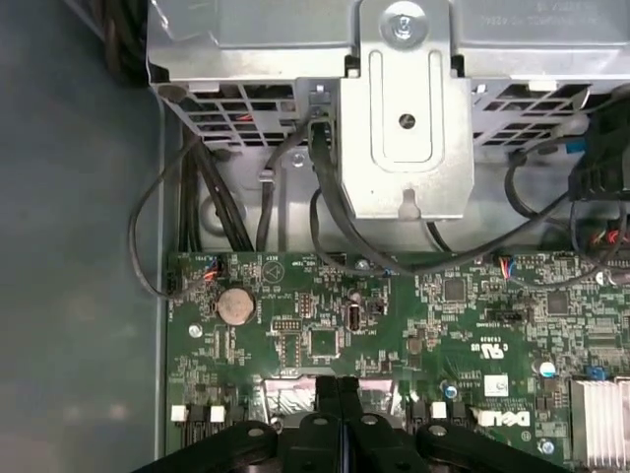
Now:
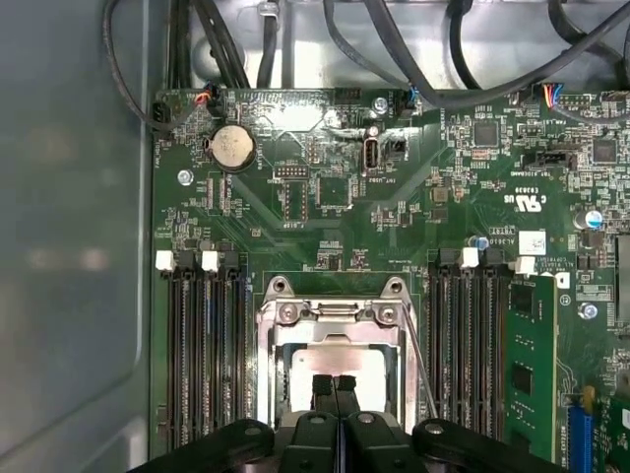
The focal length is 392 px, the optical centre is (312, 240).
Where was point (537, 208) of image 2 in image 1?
[500, 355]
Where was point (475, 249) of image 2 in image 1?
[444, 403]
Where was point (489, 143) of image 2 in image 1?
[457, 298]
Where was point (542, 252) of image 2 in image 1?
[505, 394]
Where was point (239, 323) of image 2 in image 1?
hidden
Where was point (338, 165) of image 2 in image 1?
[326, 319]
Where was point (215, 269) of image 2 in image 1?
[221, 420]
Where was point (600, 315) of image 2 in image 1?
[557, 450]
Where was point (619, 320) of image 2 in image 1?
[574, 454]
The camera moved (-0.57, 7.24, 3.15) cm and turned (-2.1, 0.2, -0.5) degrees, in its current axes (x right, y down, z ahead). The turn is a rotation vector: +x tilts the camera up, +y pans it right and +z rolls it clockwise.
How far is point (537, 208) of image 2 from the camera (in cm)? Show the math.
Match in image 1: (500, 355)
Lens distortion: small
Corrected for the turn = (500, 355) rotated by (2.1, -0.2, 0.5) degrees = (496, 341)
Parallax in y = 341 - 208 = 133 px
Pixels from centre = 341 - 240 = 101 px
Depth = (focal length * move down - pixels from centre * move ahead) / parallax = (392 * 7.24 - 101 * 3.15) / 133 = (2838.08 - 318.15) / 133 = 2519.93 / 133 = 18.9 cm
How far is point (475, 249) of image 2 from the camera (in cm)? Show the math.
Match in image 1: (444, 403)
Lens distortion: small
Corrected for the turn = (444, 403) rotated by (2.1, -0.2, 0.5) degrees = (439, 387)
Parallax in y = 387 - 249 = 138 px
Pixels from centre = 387 - 240 = 147 px
Depth = (focal length * move down - pixels from centre * move ahead) / parallax = (392 * 7.24 - 147 * 3.15) / 138 = (2838.08 - 463.05) / 138 = 2375.03 / 138 = 17.2 cm
